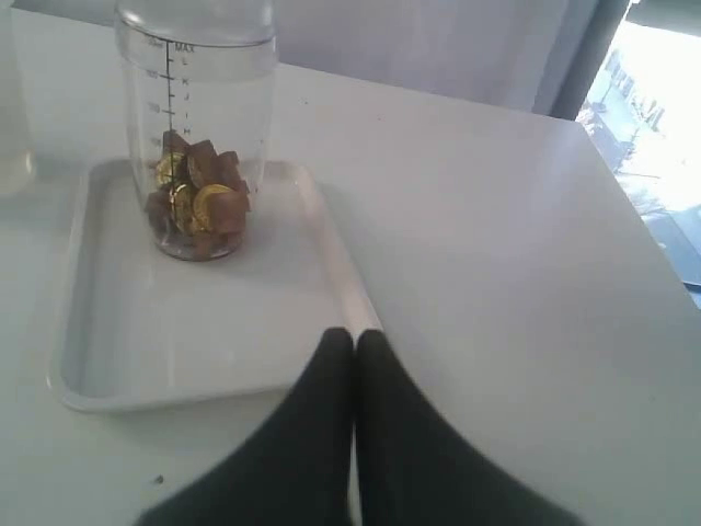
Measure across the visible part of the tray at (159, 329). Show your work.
Actual size ≈ 19.3 cm
Edge pixels: (65, 286), (363, 286)
Size in pixels = 363 - 65 = 298 px
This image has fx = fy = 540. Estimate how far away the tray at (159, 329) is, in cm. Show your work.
Distance from the camera = focal length · actual size / size in pixels = 540 · 19.3 / 298 = 35.0 cm
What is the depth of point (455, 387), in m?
0.340
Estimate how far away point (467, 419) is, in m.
0.321
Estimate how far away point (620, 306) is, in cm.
43.0
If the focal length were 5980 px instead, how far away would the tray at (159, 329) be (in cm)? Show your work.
Distance from the camera = focal length · actual size / size in pixels = 5980 · 19.3 / 298 = 387.3 cm
